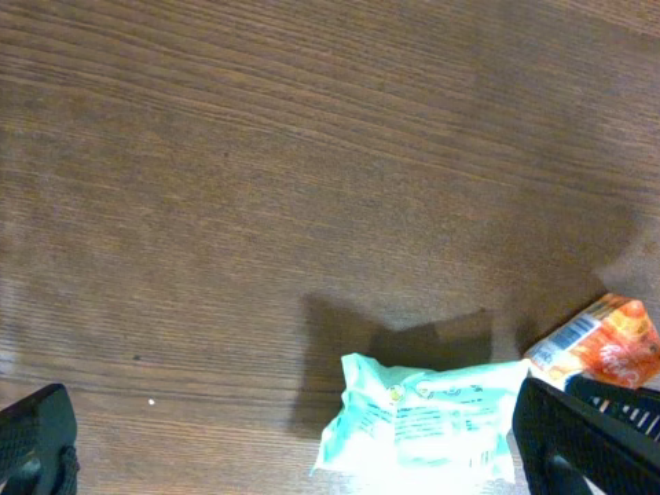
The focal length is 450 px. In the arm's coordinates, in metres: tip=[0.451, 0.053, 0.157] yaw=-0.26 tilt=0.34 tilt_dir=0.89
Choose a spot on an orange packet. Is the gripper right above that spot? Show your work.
Orange packet: at (605, 345)
Going straight down, the gripper lands at: (253, 265)
Error right in the picture ≈ 0.221 m
Error up in the picture ≈ -0.052 m
Picture right, in the arm's axes = (cos(yaw), sin(yaw)) = (cos(-0.26), sin(-0.26)) = (0.966, -0.257)
Picture up, in the arm's axes = (-sin(yaw), cos(yaw)) = (0.257, 0.966)
Move = error right · picture right + error up · picture up = 0.221 · (0.966, -0.257) + (-0.052) · (0.257, 0.966) = (0.200, -0.107) m
Target = tip + move = (0.451, 0.053) + (0.200, -0.107) = (0.651, -0.054) m
Length of the move = √(0.200² + (-0.107)²) = 0.227 m
Lined up (within 0.02 m)? 0.227 ≥ 0.02, so no
